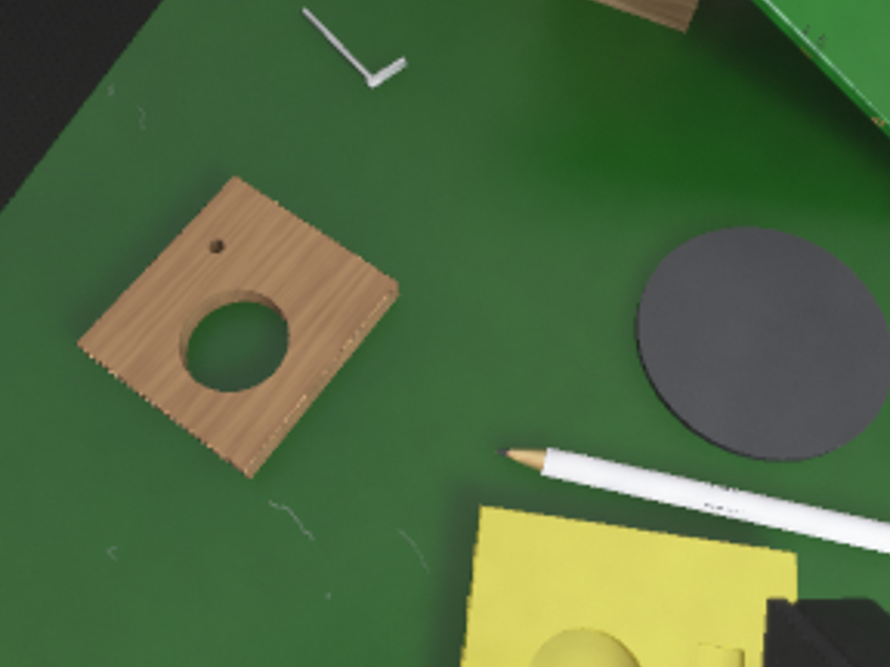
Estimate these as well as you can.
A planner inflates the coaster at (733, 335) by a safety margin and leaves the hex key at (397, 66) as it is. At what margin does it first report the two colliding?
0.13 m

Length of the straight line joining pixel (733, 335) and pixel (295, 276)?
0.15 m

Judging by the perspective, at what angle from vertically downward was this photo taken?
23°

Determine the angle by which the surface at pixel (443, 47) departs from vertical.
90°

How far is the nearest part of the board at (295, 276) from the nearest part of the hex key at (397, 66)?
0.07 m

